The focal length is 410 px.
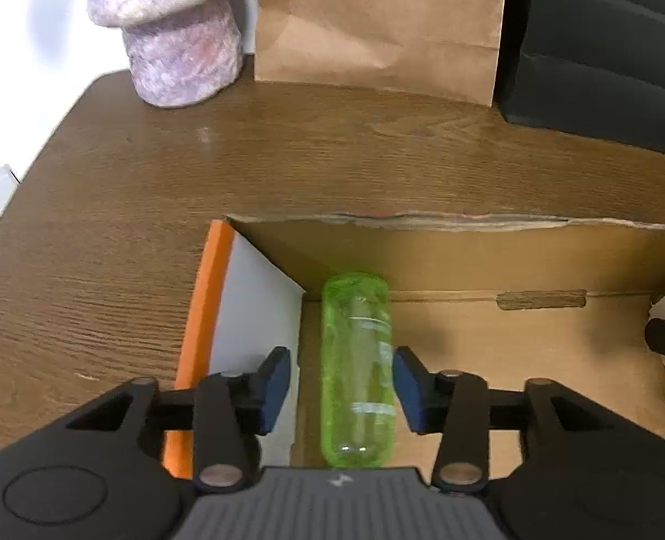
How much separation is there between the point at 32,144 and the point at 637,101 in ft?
2.68

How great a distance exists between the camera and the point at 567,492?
5.0 cm

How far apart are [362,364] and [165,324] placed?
0.12 meters

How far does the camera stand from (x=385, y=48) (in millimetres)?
289

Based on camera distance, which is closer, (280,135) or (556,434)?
(556,434)

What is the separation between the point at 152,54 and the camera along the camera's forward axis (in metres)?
0.28

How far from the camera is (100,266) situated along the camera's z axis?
0.798 feet

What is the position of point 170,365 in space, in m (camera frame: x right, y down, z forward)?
(-0.088, 0.052, 0.207)

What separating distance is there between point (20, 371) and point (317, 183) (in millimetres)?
242

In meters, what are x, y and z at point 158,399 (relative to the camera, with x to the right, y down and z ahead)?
(-0.044, 0.033, 0.092)

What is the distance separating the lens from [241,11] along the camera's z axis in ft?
1.04

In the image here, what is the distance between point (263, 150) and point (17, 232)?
0.730ft

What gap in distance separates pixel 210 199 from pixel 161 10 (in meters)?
0.15

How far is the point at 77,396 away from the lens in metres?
0.20

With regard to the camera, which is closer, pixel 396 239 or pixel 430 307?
pixel 396 239

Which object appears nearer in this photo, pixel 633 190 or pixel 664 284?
pixel 664 284

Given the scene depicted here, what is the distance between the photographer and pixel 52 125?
0.50 meters

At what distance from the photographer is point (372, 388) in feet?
0.49

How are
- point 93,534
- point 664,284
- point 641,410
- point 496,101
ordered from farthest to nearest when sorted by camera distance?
point 496,101 → point 664,284 → point 641,410 → point 93,534

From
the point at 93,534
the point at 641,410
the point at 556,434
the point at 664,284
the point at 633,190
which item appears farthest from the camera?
the point at 633,190

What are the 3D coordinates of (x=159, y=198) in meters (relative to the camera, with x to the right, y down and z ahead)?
(-0.124, -0.050, 0.271)

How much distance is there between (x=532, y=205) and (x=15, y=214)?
0.41 metres

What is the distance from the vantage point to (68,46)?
0.38 meters
